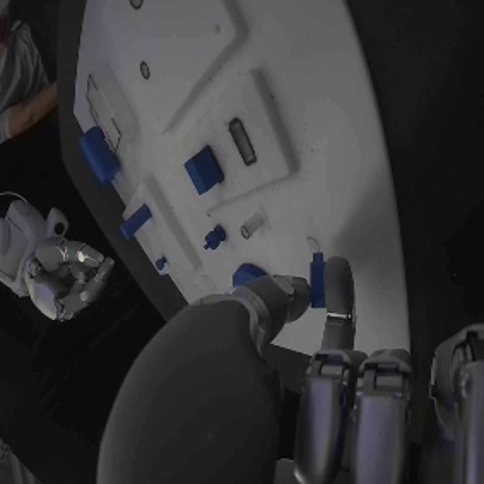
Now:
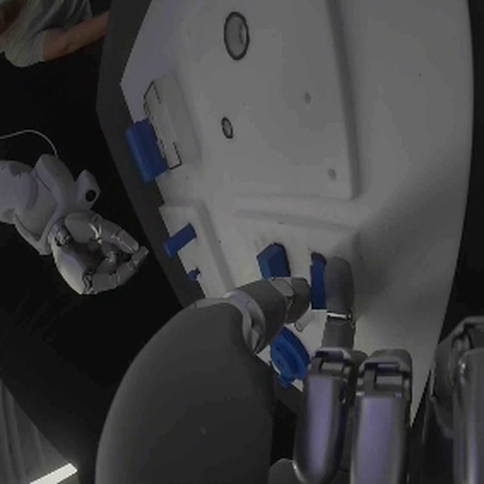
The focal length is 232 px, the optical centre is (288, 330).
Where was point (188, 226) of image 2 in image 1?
[143, 207]
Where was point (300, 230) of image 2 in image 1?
[214, 112]
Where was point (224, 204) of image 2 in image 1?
[164, 158]
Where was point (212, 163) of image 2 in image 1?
[147, 123]
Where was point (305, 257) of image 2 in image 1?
[226, 139]
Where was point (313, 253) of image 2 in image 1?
[231, 126]
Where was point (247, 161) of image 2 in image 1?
[164, 88]
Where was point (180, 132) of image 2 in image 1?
[117, 109]
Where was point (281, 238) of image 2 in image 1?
[205, 140]
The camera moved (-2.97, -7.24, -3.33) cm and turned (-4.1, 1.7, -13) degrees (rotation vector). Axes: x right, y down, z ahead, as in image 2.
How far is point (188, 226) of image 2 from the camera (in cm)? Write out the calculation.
Match in image 1: (143, 207)
Lens distortion: too large to triangulate
Depth by eye ≈ 24.4 cm
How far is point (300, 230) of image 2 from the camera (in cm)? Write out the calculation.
Match in image 1: (214, 112)
Lens distortion: too large to triangulate
Depth by eye ≈ 13.8 cm
